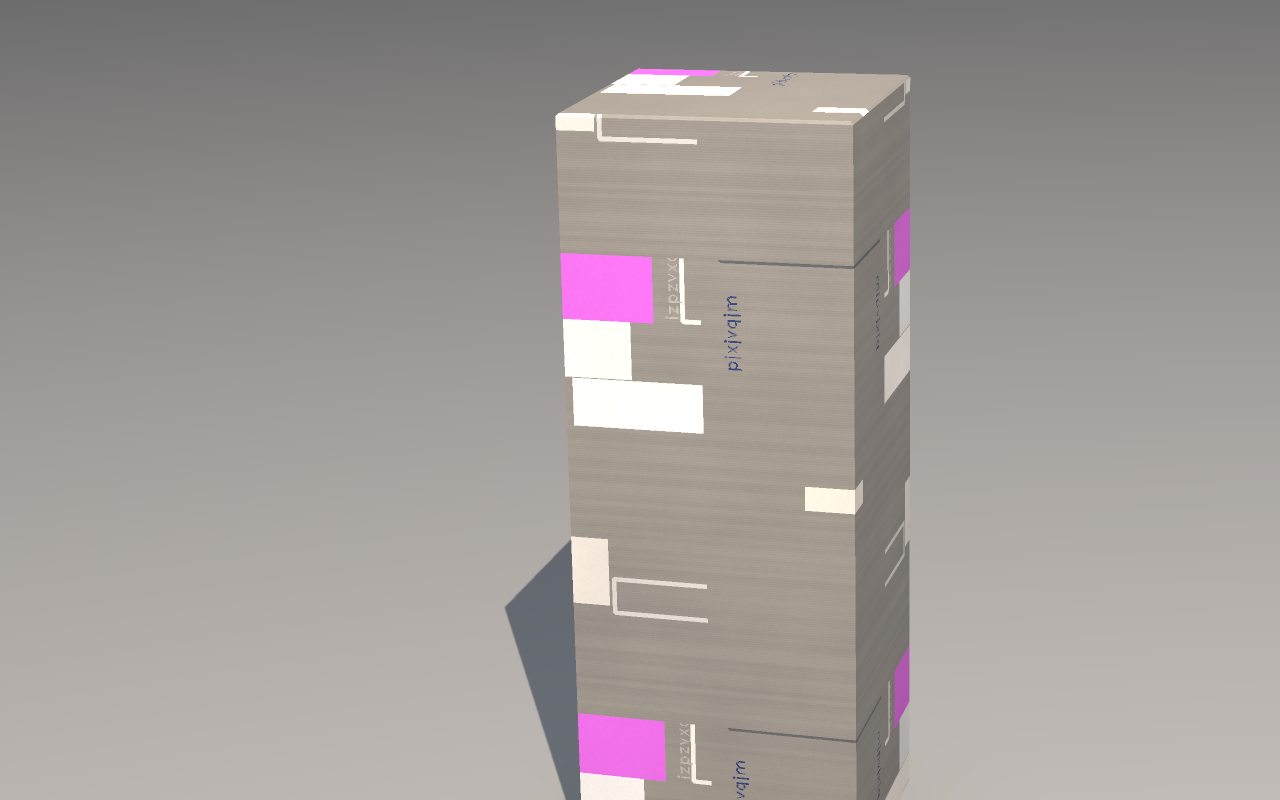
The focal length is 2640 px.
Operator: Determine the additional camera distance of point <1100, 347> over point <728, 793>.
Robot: 19.7 in
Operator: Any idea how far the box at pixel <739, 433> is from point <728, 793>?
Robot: 4.0 in
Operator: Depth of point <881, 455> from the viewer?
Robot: 27.7 in
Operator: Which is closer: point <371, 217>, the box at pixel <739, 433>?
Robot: The box at pixel <739, 433>
